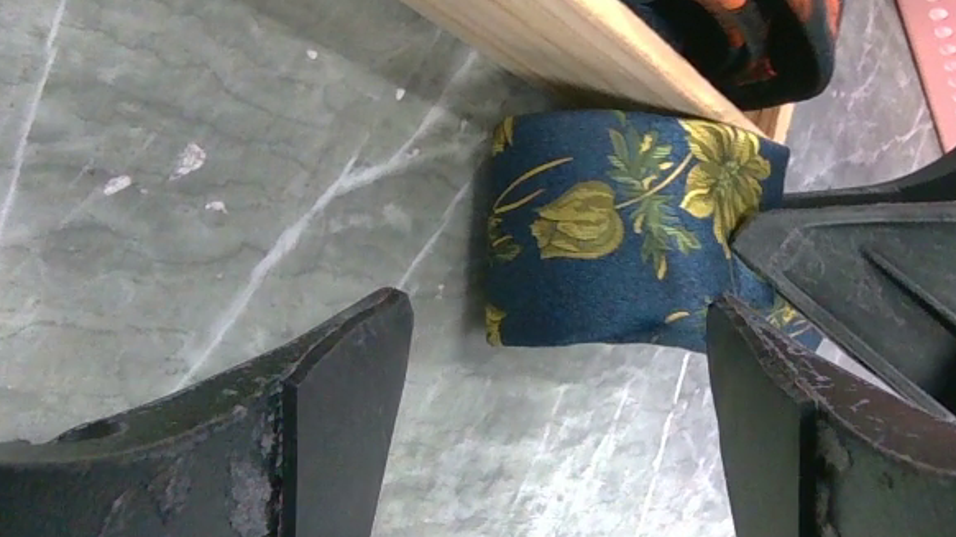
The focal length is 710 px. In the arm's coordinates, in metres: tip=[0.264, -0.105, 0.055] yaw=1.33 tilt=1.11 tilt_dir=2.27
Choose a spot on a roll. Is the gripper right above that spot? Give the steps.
Roll: at (621, 232)
Spot straight below the gripper: (424, 280)
Gap right in the picture ~ 0.026 m
Gap up in the picture ~ 0.013 m
Picture right, in the arm's axes = (cos(yaw), sin(yaw)) = (cos(1.33), sin(1.33)) = (0.238, 0.971)
Picture up, in the arm's axes = (-sin(yaw), cos(yaw)) = (-0.971, 0.238)
Move = gap right * picture right + gap up * picture up = 0.026 * (0.238, 0.971) + 0.013 * (-0.971, 0.238) = (-0.006, 0.028) m
Target = tip + move = (0.264, -0.105) + (-0.006, 0.028) = (0.258, -0.077) m
Length of the move = sqrt((-0.006)**2 + 0.028**2) = 0.029 m
Lined up (within 0.02 m)? 0.029 >= 0.02, so no
